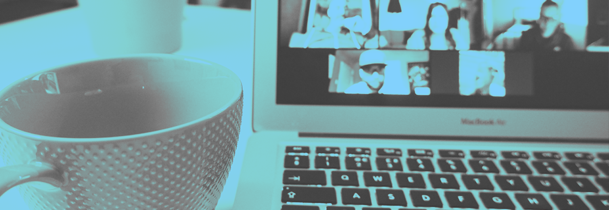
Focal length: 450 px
Looking through the camera, the spot at pixel x=538, y=123 is about 322 mm away.
In this photo, of the spot at pixel x=63, y=177 and the keyboard key @ x=308, y=194, the more distant one is the keyboard key @ x=308, y=194.
The spot at pixel x=275, y=100 has a depth from the camera of 328 mm.
The camera is separated from the spot at pixel x=564, y=121 by 322 mm.
